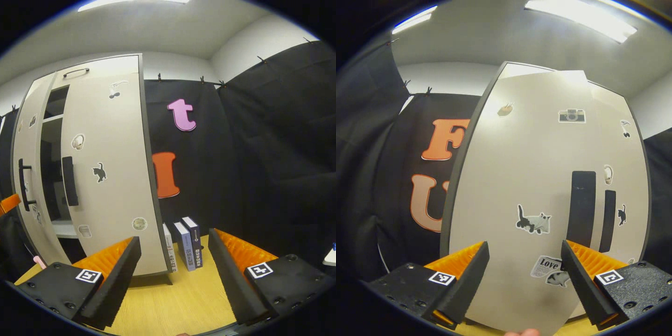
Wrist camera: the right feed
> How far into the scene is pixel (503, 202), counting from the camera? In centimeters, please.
24.7 centimeters.
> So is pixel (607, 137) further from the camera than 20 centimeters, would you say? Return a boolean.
True
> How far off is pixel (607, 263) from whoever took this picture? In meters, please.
0.073 meters.
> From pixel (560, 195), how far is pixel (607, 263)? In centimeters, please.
16.1 centimeters.
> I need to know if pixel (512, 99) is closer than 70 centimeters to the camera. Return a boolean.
True
